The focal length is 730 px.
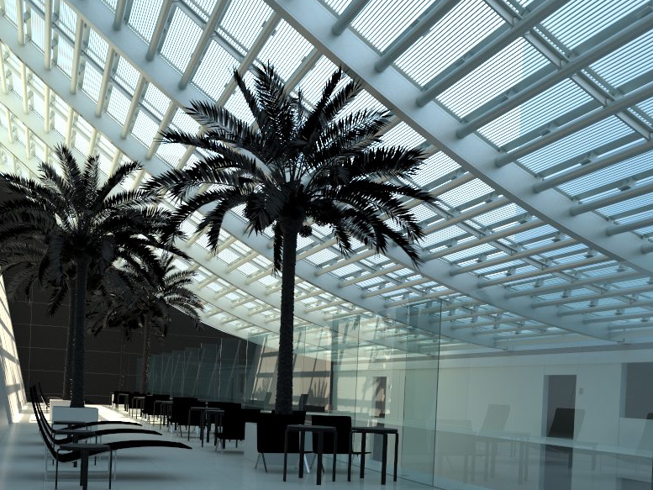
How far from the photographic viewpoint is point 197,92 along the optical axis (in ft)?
62.4

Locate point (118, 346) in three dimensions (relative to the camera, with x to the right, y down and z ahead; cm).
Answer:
(-1173, 566, 4101)

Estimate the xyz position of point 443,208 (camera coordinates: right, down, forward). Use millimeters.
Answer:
(2706, -797, 17556)

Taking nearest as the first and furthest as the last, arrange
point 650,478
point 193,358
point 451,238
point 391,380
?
point 650,478, point 391,380, point 451,238, point 193,358

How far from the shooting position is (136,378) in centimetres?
3862

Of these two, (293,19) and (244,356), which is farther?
(244,356)

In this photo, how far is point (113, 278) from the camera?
850 inches

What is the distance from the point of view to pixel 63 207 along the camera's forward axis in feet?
58.4

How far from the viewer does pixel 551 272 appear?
18.2 metres

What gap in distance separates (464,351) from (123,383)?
31.3 meters

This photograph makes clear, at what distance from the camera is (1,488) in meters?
7.86

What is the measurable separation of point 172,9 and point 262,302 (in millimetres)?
19635

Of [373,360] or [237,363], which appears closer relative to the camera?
[373,360]

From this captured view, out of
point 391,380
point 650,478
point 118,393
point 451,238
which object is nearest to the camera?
point 650,478

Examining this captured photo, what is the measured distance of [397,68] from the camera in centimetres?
1416

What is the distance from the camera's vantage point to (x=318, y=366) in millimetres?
14575

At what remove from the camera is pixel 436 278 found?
20629 mm

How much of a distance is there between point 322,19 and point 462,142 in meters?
3.30

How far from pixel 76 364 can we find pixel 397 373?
9.01m

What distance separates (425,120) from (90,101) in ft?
45.2

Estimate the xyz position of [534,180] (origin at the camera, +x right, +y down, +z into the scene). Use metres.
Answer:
(4.01, -1.20, 14.77)

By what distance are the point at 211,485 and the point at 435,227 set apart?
10.7m

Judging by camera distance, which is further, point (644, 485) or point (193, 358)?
point (193, 358)
